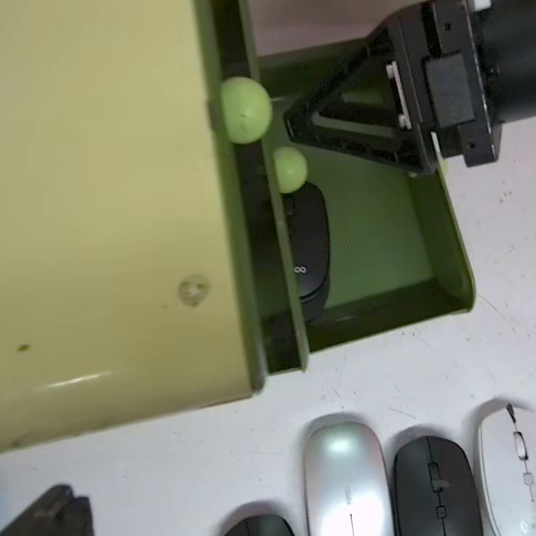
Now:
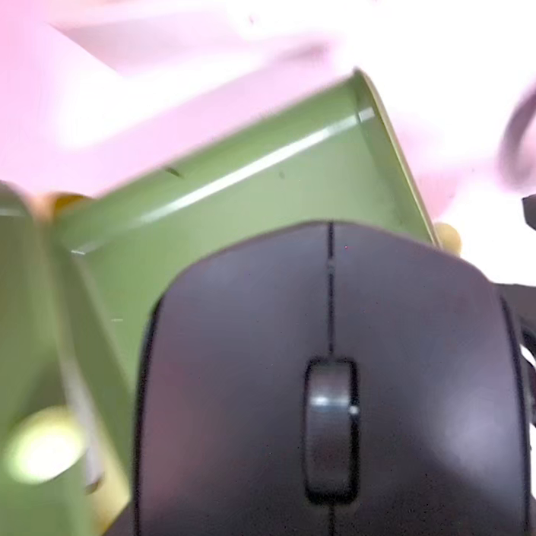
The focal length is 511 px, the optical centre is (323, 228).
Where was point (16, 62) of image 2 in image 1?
hidden
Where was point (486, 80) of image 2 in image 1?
hidden
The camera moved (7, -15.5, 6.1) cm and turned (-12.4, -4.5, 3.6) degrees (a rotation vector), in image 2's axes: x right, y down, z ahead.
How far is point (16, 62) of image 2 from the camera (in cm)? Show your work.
Same point in image 1: hidden, so can't triangulate
Estimated depth ≈ 32.4 cm
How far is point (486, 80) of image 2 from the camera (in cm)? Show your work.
Same point in image 1: hidden, so can't triangulate
Estimated depth ≈ 32.4 cm
